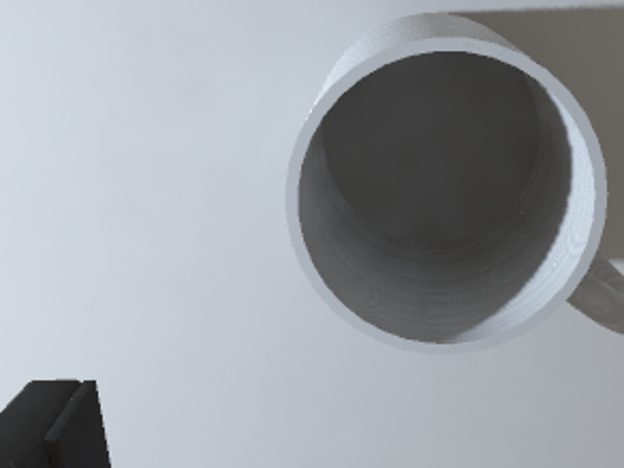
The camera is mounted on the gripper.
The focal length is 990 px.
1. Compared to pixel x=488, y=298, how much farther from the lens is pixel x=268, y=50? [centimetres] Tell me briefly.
The gap is 5.9 cm.
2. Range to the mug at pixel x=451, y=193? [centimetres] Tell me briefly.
About 33.2 cm from the camera.
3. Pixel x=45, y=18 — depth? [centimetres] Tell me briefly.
Pixel x=45, y=18 sits about 33.2 cm away.
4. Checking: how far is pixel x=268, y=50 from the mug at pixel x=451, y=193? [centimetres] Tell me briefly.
About 7.5 cm apart.
